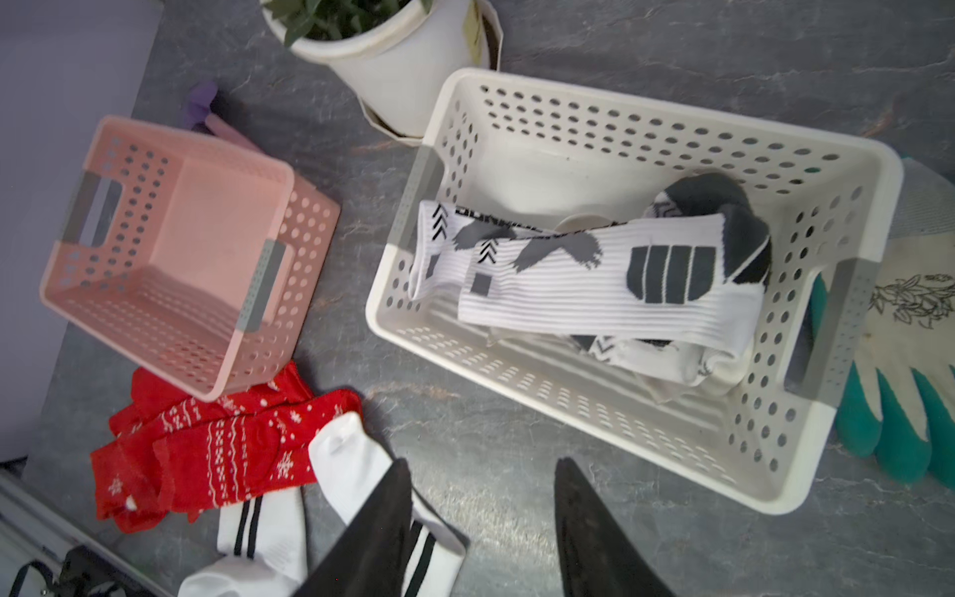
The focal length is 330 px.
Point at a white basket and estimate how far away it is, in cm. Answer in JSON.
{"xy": [535, 152], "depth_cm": 32.3}
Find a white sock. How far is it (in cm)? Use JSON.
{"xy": [349, 461], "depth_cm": 31.8}
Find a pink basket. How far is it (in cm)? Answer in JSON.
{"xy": [194, 287], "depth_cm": 41.2}
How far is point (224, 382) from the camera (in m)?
0.288
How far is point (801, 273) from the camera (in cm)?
22.8
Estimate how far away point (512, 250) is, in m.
0.274
